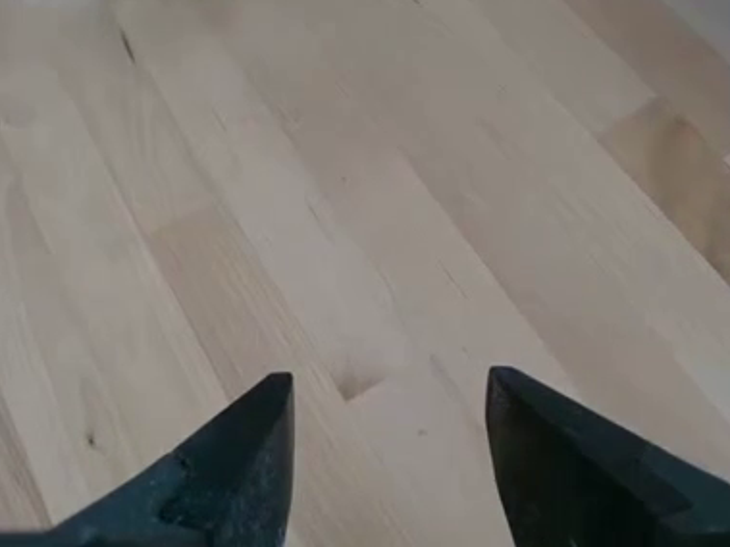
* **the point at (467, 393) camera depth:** 290 mm.
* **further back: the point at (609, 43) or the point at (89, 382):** The point at (609, 43).
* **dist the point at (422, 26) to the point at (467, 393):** 221 mm.
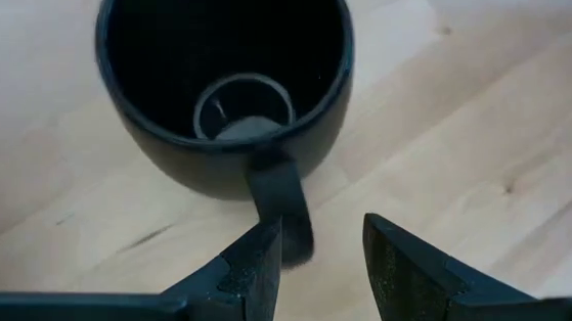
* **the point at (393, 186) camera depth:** 218 mm.
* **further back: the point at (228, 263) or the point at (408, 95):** The point at (408, 95).
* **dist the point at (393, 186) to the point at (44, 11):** 263 mm.
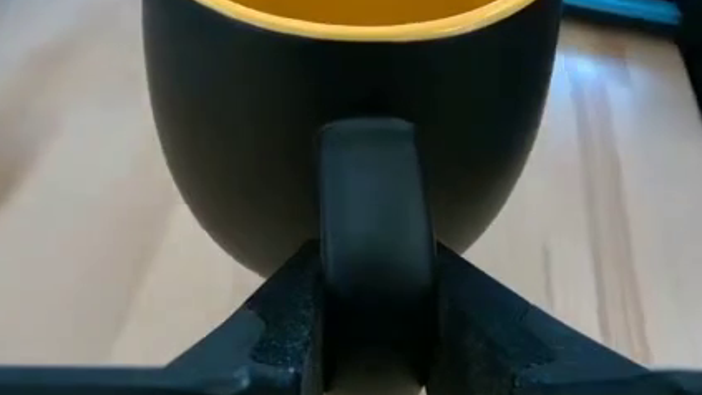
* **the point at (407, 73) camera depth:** 94 mm.
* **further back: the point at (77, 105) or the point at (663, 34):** The point at (663, 34).
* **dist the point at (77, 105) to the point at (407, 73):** 312 mm.
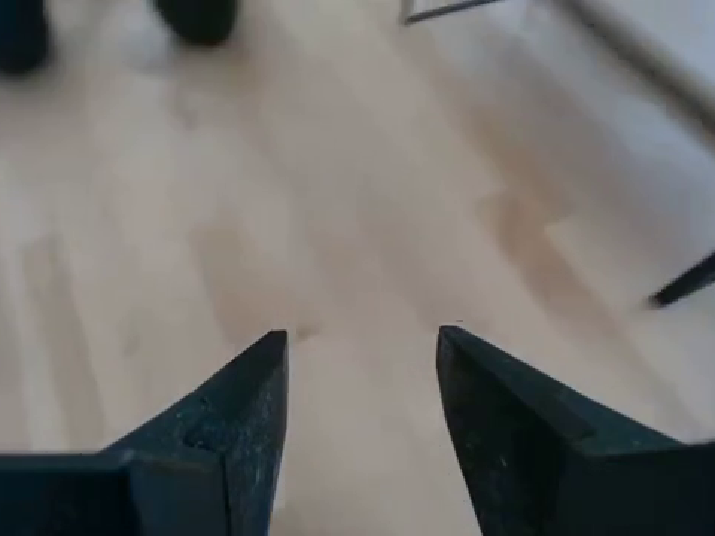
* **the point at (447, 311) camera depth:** 380 mm.
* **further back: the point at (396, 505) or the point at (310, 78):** The point at (310, 78).
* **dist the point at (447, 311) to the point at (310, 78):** 287 mm.
